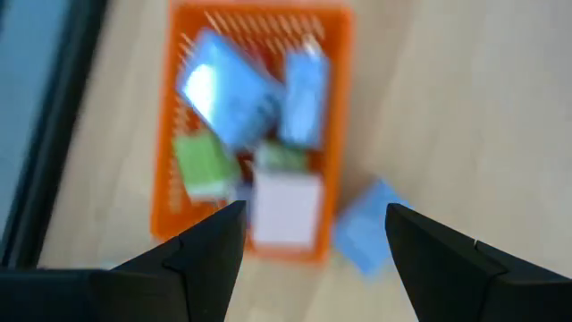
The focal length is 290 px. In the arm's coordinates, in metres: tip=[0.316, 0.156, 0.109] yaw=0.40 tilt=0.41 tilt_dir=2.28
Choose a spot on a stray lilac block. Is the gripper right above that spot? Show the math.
Stray lilac block: at (366, 223)
Going straight down, the gripper lands at: (319, 201)
Gap right in the image ≈ 0.030 m
Gap up in the image ≈ -0.017 m
Image right, in the arm's axes = (cos(yaw), sin(yaw)) = (cos(0.40), sin(0.40)) = (0.921, 0.389)
Image up, in the arm's axes = (-sin(yaw), cos(yaw)) = (-0.389, 0.921)
Move = gap right × image right + gap up × image up = 0.030 × (0.921, 0.389) + (-0.017) × (-0.389, 0.921) = (0.034, -0.004) m
Goal = tip + move = (0.316, 0.156) + (0.034, -0.004) = (0.350, 0.152) m
Length of the move = √(0.034² + (-0.004)²) = 0.034 m
Lined up (within 0.02 m)? 0.034 ≥ 0.02, so no
